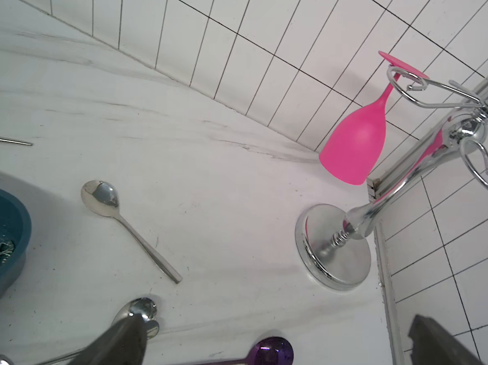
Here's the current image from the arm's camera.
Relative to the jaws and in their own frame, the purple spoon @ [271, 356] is 0.9 cm left, 23.9 cm down and 14.2 cm forward.
